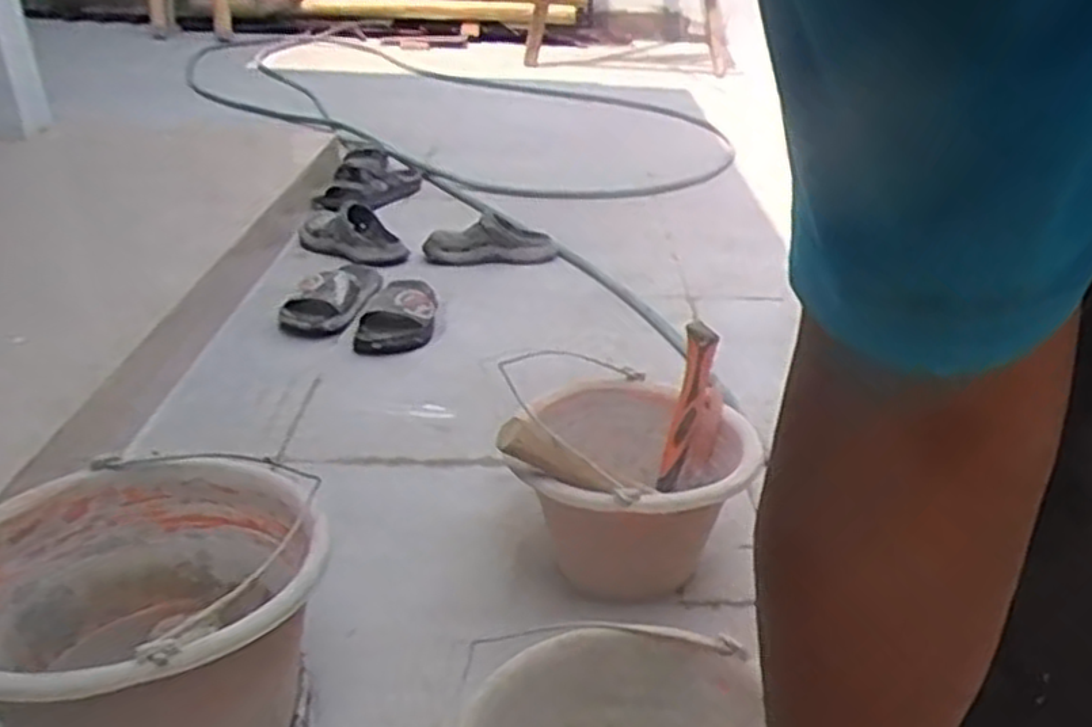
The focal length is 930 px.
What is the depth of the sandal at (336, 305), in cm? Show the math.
Edges: (360, 265), (296, 336)
Real size ≈ 16.3 cm
Apparent size = √((360 − 296)² + (336 − 265)²) = 96 px
Distance from the camera = focal length × real size ÷ apparent size = 930 × 16.3 ÷ 96 = 157.9 cm
